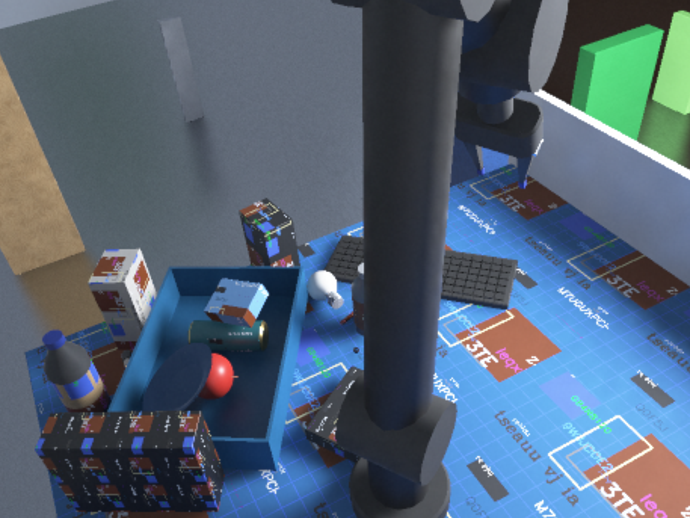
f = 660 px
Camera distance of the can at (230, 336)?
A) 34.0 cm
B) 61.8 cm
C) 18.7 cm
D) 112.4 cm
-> D
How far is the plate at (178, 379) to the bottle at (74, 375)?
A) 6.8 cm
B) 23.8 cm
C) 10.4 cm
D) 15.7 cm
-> D
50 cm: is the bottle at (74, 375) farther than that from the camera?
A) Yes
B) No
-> A
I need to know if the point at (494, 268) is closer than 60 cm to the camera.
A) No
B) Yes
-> A
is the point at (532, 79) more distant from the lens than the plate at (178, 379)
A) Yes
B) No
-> B
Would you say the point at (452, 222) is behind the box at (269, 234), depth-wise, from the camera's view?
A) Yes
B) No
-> A
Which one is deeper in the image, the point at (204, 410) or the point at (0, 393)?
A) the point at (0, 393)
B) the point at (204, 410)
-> A
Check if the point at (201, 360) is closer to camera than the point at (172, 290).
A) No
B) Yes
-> B
